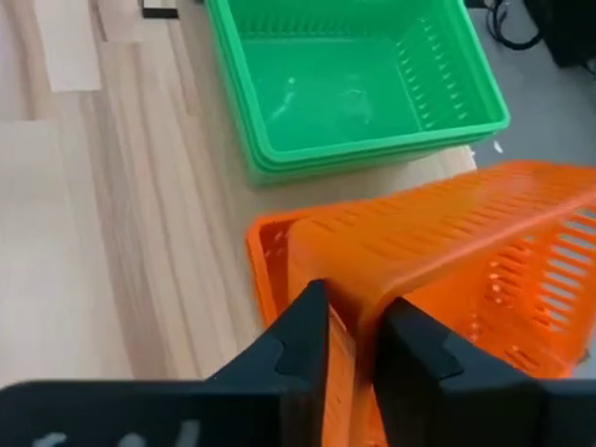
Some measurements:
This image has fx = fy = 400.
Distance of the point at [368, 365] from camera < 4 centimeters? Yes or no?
No.

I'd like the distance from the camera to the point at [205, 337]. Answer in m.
Around 0.350 meters.

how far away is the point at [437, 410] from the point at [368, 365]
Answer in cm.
About 3.2 centimeters apart.

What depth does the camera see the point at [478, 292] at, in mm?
It's roughly 221 millimeters from the lens.

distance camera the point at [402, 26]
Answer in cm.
Roughly 27.0 centimeters from the viewpoint.

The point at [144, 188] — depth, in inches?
It's 14.4 inches away.

